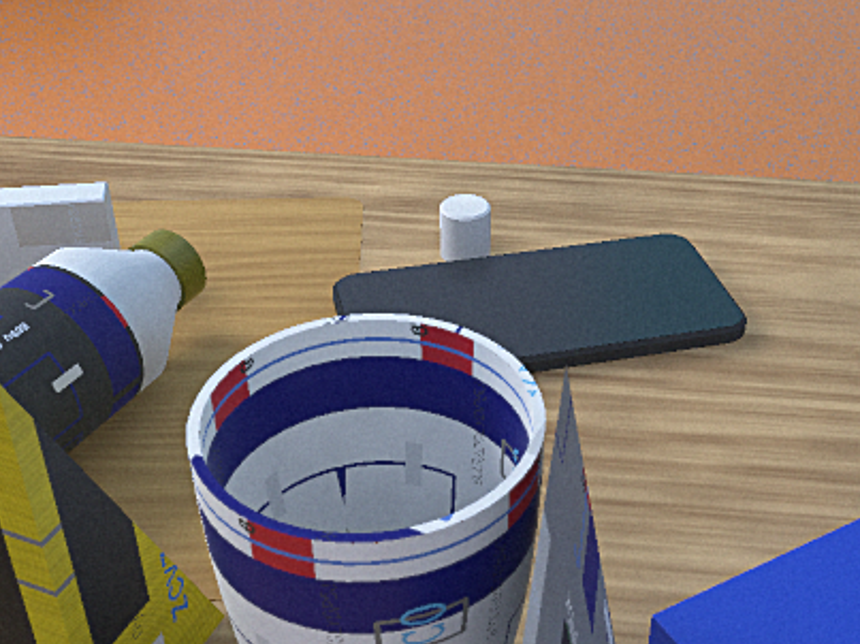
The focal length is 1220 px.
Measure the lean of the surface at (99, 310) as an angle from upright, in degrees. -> 47 deg
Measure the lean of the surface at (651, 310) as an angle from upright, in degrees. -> 90 deg
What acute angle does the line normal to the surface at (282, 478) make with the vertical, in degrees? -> 85 deg
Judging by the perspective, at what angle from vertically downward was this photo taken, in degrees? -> 55 deg
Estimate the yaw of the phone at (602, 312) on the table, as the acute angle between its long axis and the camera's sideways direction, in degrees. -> 12 deg
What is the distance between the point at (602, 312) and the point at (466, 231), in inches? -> 2.8 inches
